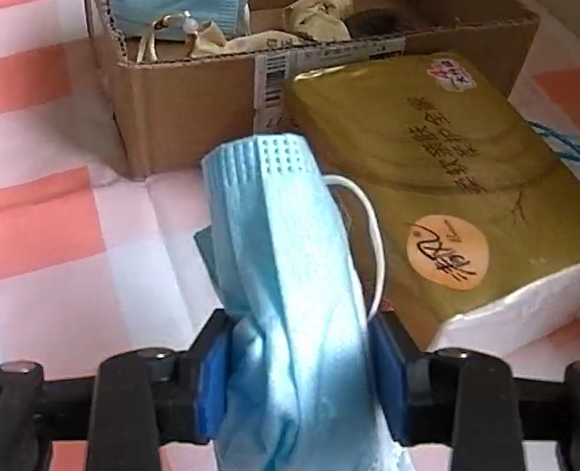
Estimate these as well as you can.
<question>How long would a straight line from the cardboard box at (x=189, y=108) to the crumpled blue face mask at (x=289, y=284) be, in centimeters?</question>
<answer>approx. 15.7 centimeters</answer>
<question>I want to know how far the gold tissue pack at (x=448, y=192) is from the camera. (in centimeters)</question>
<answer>approx. 22.4 centimeters</answer>
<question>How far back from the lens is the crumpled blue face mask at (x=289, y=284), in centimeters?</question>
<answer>approx. 13.1 centimeters</answer>
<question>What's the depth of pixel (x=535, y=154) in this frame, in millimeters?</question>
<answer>approx. 243 millimeters</answer>
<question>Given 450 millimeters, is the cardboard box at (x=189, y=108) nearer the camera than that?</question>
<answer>yes</answer>
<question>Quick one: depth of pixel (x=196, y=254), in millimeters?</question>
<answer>approx. 271 millimeters</answer>
